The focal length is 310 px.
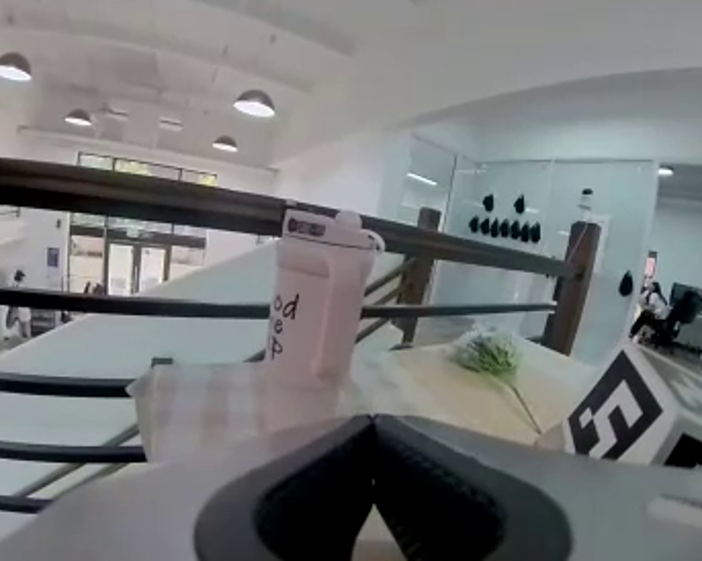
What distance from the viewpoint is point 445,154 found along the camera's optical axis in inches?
174.00

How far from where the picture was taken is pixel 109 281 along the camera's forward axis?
6.63 m

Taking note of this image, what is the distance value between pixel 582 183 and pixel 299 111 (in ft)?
17.00

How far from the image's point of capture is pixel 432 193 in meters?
4.55

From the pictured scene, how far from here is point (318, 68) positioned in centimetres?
451.2

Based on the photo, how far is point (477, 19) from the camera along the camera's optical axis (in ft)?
6.98

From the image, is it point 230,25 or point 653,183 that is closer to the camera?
point 653,183

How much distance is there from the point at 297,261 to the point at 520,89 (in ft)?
8.17

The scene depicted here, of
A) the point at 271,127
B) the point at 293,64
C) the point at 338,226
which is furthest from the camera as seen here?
the point at 271,127

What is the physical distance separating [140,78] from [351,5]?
15.207 feet

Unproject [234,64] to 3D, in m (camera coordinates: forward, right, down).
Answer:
(4.533, -2.075, -3.705)

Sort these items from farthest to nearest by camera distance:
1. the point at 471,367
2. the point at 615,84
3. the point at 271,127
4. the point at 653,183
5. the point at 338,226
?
the point at 271,127
the point at 653,183
the point at 615,84
the point at 471,367
the point at 338,226

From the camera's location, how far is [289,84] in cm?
505.3

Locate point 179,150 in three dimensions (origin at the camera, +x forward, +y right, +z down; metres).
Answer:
(5.896, -3.706, -2.736)

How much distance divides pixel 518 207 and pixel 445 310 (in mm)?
3759

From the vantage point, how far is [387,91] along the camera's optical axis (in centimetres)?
329.1

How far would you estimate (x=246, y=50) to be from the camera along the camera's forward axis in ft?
13.59

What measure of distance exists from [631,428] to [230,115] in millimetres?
7491

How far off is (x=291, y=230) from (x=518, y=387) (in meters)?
0.59

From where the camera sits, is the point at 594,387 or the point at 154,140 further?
the point at 154,140

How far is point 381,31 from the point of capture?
3429mm

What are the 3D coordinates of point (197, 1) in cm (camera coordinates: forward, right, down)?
(297.0, -208.6, -361.5)

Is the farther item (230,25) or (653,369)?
(230,25)
